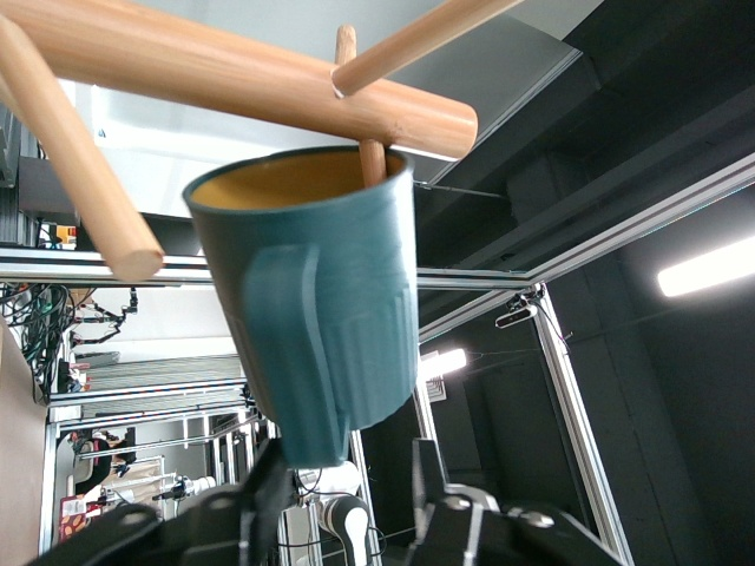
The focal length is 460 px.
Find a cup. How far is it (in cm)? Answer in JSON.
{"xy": [310, 248], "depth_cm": 10.1}
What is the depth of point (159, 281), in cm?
75.3
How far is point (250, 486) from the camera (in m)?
0.13
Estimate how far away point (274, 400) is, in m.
0.11
